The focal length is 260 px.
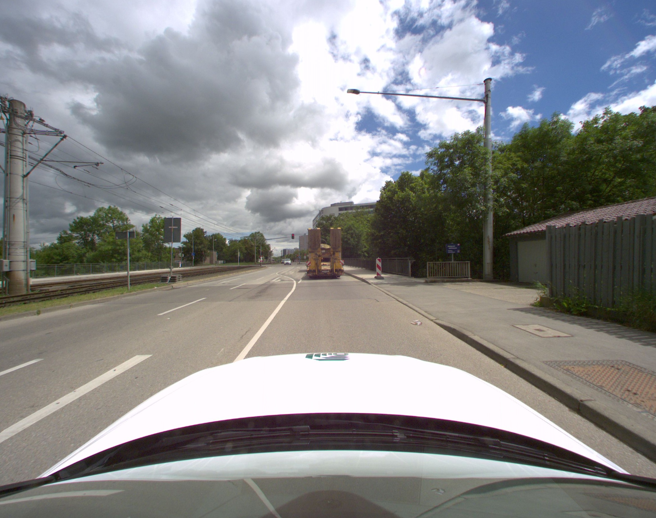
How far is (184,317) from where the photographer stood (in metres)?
6.81

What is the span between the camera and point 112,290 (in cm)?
1295

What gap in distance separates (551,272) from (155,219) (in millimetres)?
54487

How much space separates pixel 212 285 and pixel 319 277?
7.48 m

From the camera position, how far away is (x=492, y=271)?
48.5ft

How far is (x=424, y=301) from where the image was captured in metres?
8.30

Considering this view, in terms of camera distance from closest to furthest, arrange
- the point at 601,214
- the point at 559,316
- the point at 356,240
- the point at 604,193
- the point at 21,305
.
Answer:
the point at 559,316 < the point at 21,305 < the point at 601,214 < the point at 604,193 < the point at 356,240

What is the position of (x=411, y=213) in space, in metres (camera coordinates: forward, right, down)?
(21.13, 6.69, -3.64)

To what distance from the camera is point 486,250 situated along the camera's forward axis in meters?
14.8

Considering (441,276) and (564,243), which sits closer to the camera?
(564,243)

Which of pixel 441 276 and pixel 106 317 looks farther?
pixel 441 276

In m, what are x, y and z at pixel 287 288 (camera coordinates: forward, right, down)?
(12.91, -1.98, 1.43)

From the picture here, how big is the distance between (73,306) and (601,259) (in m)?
14.3

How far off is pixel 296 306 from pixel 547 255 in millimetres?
6911

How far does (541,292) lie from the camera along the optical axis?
718 cm

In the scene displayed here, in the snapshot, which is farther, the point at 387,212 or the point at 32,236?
the point at 387,212

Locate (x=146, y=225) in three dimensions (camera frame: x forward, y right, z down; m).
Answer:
(46.61, -32.67, -6.01)

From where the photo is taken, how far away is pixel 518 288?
10.9 m

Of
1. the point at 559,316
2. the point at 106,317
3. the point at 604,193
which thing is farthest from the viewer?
the point at 604,193

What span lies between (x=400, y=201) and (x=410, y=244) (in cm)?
602

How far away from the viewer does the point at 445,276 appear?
14248 millimetres

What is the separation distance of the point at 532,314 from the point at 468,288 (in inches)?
225

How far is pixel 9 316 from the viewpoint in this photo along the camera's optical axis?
676 cm
